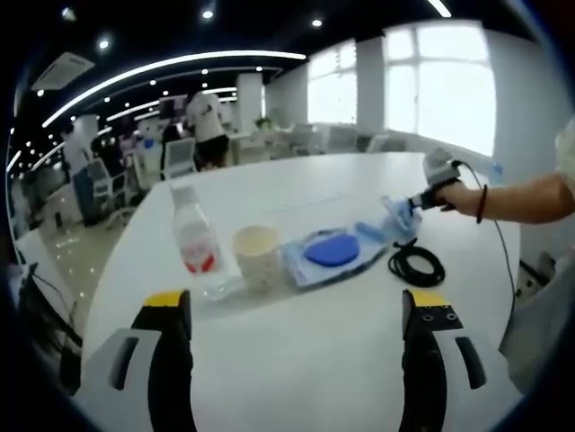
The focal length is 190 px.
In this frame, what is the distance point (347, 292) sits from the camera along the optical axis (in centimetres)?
26.2

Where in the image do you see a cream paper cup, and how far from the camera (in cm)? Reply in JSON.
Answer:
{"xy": [258, 255], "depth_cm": 23.1}

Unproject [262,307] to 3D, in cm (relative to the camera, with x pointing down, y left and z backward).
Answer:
(13.4, 4.5, -24.2)

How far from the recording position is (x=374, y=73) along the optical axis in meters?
2.245

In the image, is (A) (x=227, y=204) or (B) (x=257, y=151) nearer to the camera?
(A) (x=227, y=204)

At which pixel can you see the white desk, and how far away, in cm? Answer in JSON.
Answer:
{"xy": [359, 189], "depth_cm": 64.5}

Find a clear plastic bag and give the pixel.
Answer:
(217, 287)

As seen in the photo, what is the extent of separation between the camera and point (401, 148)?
2328 mm

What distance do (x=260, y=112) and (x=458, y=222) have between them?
226.53 inches

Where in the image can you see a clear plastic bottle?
(194, 236)

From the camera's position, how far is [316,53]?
322.5 cm

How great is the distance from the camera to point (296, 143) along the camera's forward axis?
9.368 feet

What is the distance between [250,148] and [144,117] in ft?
16.506

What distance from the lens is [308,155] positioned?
2.710 m

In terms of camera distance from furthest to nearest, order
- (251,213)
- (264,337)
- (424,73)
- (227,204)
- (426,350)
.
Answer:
(424,73) → (227,204) → (251,213) → (264,337) → (426,350)

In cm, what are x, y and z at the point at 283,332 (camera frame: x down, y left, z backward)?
(15.3, 1.5, -20.6)

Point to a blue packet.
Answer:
(384,226)

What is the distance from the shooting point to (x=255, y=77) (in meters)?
4.529

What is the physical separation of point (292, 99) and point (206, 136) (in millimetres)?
3413

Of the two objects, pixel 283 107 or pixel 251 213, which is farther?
pixel 283 107

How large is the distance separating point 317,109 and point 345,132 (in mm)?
1988

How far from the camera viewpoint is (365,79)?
244.8cm
